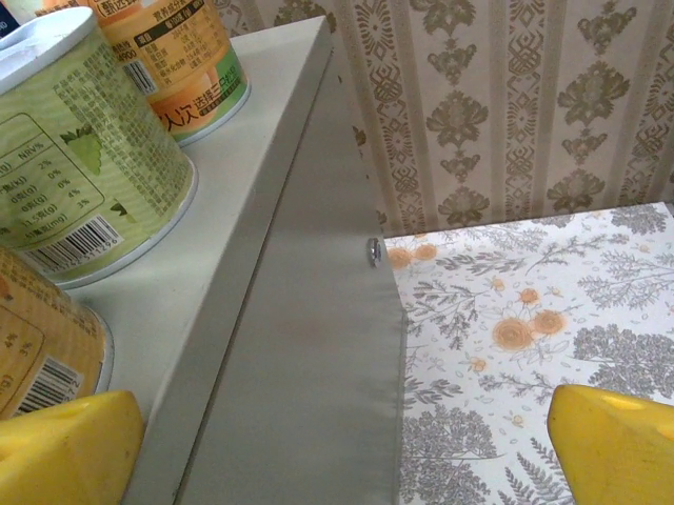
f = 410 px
side shift to align with the pineapple-picture can near 97,179 (millimetres; count right as positive) = -75
end effector lateral offset to the pineapple can near 55,342 (millimetres; use signs: + is right) = -70
Wrist-cam up/down from the gripper's centerline toward the pineapple-picture can near 97,179 = up
the pineapple can near 55,342 approach depth from the fingertips (millimetres) = 11
